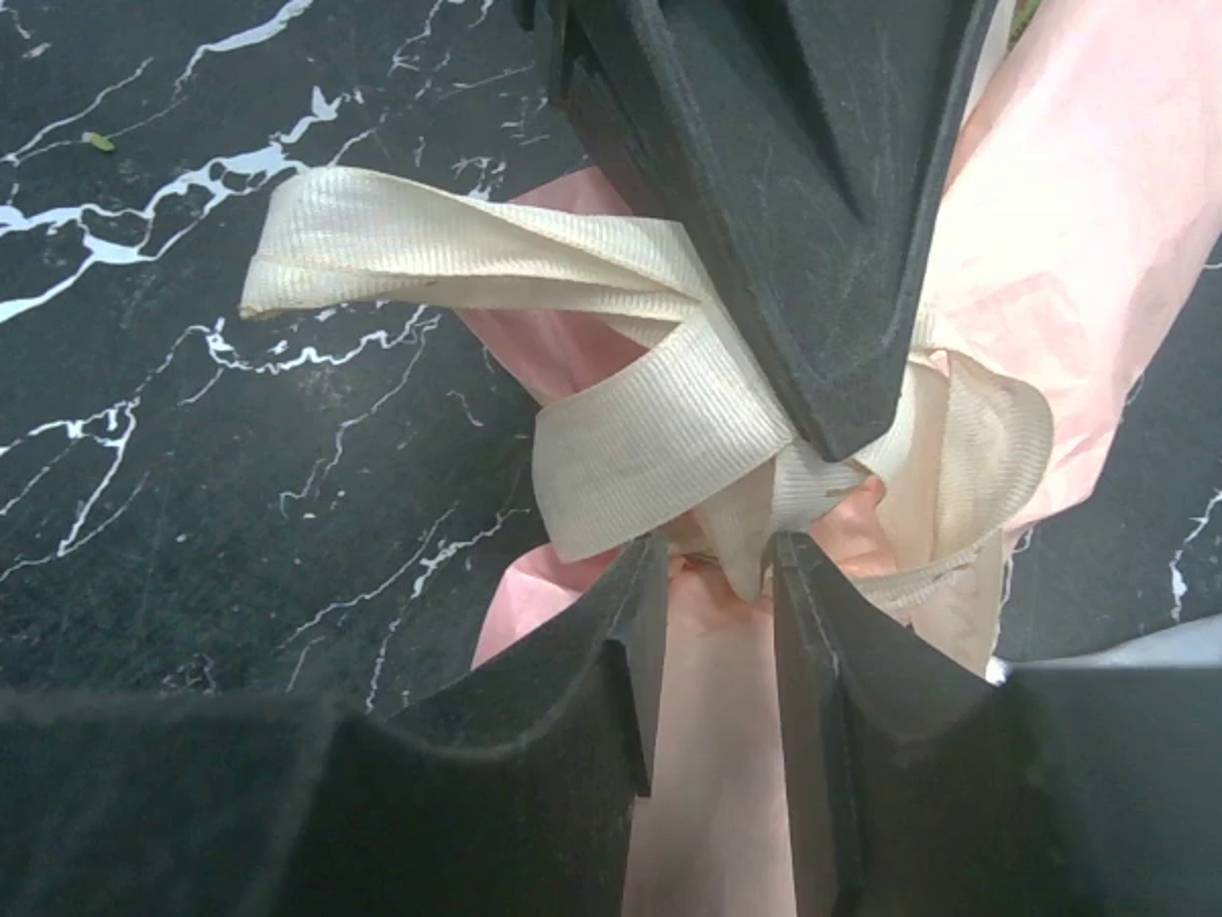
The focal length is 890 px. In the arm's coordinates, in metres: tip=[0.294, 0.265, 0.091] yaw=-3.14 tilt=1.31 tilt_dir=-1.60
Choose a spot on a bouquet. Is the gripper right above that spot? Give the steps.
Bouquet: pixel (1129, 143)
Going straight down, the gripper lands at: (719, 551)
Offset right in the picture ≈ 0.092 m
Offset up in the picture ≈ 0.096 m
Picture right, in the arm's axes = (cos(yaw), sin(yaw)) = (cos(-3.14), sin(-3.14)) = (-1.000, -0.002)
Picture up, in the arm's axes = (-sin(yaw), cos(yaw)) = (0.002, -1.000)
Move = offset right × picture right + offset up × picture up = 0.092 × (-1.000, -0.002) + 0.096 × (0.002, -1.000) = (-0.092, -0.096) m
Goal = tip + move = (0.294, 0.265) + (-0.092, -0.096) = (0.202, 0.169) m
Distance to move = √((-0.092)² + (-0.096)²) = 0.133 m
Lined up (within 0.02 m)? 0.133 ≥ 0.02, so no
